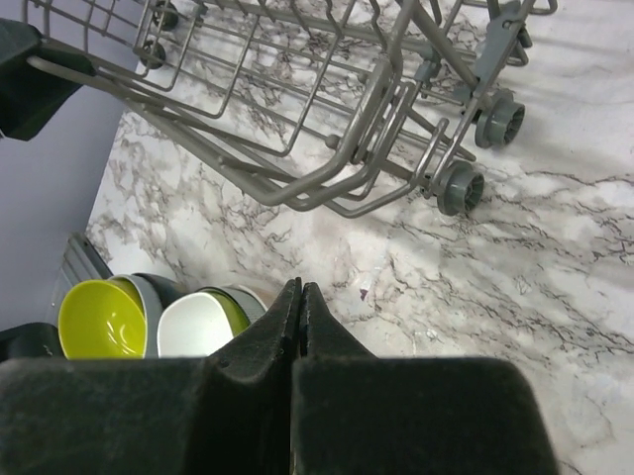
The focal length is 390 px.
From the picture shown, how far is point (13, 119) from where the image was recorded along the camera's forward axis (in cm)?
25.6

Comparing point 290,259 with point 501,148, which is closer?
point 501,148

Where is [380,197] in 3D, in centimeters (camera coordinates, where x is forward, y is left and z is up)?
(30.6, -4.8, 3.4)

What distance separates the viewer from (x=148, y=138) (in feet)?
1.79

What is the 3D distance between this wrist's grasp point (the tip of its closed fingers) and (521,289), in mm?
160

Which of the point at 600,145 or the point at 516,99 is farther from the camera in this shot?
the point at 516,99

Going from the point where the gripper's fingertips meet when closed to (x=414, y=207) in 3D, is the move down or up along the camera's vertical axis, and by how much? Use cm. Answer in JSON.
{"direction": "up", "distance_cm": 4.4}

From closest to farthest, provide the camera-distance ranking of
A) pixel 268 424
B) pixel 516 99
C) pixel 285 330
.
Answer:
pixel 268 424 < pixel 285 330 < pixel 516 99

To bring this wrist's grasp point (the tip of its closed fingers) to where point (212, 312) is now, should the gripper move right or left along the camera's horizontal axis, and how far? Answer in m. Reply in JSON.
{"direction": "left", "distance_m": 0.073}

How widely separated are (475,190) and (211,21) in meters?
0.41

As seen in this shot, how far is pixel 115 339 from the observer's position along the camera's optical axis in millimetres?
413

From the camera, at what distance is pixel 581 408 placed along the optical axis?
0.706 ft

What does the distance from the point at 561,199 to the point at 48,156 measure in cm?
68.7

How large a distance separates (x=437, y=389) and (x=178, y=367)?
2.2 cm

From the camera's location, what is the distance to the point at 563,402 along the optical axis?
0.22 metres

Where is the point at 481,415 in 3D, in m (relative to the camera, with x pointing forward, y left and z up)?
(0.030, -0.013, -0.014)

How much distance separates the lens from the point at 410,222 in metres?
0.29

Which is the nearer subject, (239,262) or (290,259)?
(290,259)

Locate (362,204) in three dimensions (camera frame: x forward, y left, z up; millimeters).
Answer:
(316, -34, 29)

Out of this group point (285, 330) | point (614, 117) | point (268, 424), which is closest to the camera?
point (268, 424)

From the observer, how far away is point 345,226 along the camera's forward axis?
326mm

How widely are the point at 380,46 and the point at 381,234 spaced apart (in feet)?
0.51

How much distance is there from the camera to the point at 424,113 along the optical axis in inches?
11.43

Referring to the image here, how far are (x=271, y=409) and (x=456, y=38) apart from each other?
0.30m

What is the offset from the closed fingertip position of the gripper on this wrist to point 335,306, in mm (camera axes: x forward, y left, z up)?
(175, -18, -36)

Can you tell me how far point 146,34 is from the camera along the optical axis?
511 millimetres

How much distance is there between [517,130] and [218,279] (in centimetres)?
31.6
